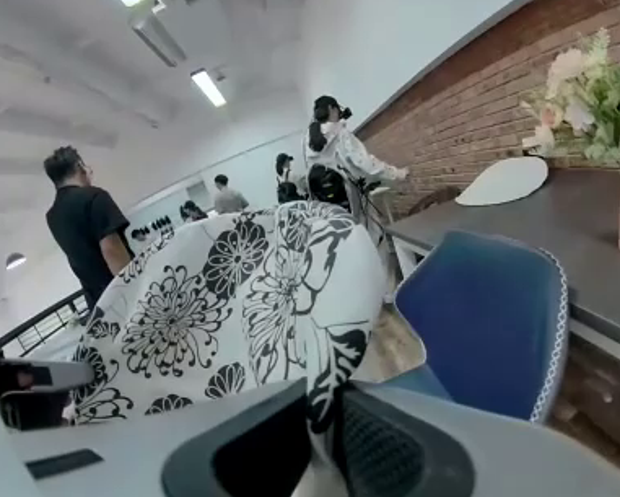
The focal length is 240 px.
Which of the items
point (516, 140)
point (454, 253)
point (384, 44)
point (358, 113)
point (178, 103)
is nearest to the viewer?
point (454, 253)

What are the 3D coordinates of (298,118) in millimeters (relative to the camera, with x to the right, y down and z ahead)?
(-234, -2482, 4414)

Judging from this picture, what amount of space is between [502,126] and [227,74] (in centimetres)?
372.1

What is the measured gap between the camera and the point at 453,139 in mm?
1347

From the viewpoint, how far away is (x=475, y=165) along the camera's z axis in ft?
4.09

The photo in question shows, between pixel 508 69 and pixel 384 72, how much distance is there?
3.147ft

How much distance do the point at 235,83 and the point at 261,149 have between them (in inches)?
49.73

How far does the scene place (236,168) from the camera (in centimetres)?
460.9

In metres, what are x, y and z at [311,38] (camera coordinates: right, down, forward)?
(-0.011, -2.512, 2.457)

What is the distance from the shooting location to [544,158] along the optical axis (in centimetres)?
72.9

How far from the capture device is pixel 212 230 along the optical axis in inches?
10.07

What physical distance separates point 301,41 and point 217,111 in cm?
223.2

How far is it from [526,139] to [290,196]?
2184 millimetres

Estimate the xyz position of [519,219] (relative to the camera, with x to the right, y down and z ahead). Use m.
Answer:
(0.535, -0.082, 0.508)

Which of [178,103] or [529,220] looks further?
[178,103]

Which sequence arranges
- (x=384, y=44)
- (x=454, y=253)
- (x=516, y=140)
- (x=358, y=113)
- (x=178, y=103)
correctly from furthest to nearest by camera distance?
(x=178, y=103) → (x=358, y=113) → (x=384, y=44) → (x=516, y=140) → (x=454, y=253)

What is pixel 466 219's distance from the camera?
0.66 meters

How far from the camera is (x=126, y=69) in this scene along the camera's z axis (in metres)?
2.48

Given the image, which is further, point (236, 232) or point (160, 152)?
point (160, 152)

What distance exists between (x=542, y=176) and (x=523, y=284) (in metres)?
0.71

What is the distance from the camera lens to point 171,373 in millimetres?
202

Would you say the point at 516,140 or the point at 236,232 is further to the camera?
the point at 516,140

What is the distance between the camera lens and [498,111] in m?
0.93
